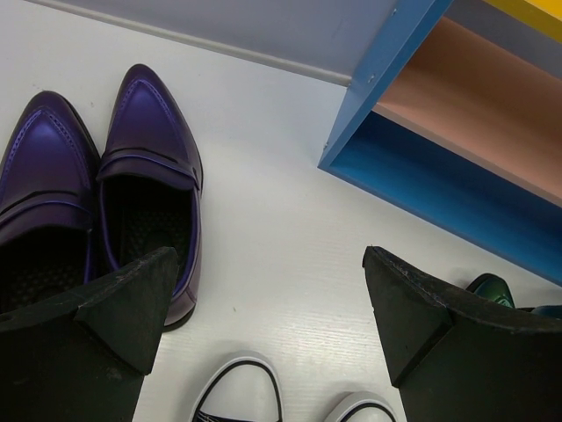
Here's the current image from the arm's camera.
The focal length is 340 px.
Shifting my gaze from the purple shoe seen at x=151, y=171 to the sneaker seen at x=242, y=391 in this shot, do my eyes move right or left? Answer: Right
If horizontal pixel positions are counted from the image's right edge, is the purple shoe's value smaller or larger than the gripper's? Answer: Larger
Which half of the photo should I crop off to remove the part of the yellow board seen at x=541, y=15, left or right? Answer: Right
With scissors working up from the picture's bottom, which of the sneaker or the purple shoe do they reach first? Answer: The sneaker
